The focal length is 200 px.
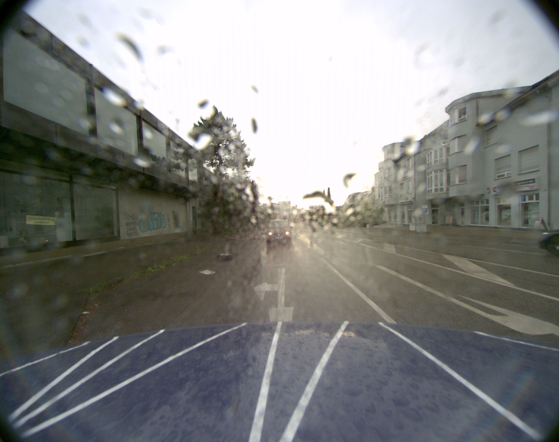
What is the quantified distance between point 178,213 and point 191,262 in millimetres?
9172

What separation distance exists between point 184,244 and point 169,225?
234 centimetres

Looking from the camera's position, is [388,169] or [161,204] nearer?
[161,204]

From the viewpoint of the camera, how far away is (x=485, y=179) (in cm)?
1751

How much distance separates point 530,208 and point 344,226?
94.6ft

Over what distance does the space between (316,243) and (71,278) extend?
11.8 meters

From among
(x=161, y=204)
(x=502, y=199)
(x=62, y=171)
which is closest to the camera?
(x=62, y=171)

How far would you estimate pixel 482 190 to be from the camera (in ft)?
57.6

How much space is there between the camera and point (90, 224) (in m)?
10.2

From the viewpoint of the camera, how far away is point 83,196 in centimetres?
995

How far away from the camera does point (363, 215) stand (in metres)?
48.6

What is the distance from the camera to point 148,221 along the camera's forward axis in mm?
12254

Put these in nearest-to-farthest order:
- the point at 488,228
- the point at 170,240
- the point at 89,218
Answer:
1. the point at 89,218
2. the point at 170,240
3. the point at 488,228

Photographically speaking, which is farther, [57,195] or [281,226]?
[281,226]

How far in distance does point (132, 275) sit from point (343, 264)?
6.87m

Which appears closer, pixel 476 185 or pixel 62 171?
pixel 62 171

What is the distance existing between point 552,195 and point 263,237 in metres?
21.1

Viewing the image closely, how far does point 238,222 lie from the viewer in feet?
90.5

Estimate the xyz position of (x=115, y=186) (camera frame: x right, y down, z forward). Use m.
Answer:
(-8.26, -1.84, 9.83)

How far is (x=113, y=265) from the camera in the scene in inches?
275

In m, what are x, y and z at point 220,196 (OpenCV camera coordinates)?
(-6.07, -2.69, 19.84)

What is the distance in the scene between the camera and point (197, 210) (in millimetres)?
18806

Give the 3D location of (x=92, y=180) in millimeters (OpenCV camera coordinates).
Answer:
(-8153, -1848, 8523)
